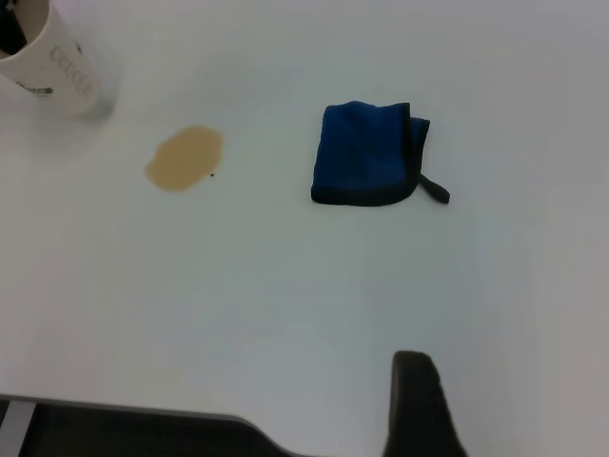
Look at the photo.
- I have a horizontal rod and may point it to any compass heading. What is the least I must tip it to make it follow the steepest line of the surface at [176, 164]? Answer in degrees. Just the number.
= 0
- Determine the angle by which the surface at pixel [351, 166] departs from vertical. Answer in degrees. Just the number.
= 88
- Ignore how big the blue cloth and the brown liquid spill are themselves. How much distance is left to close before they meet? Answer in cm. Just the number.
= 10.6
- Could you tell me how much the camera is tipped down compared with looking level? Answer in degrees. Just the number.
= 57
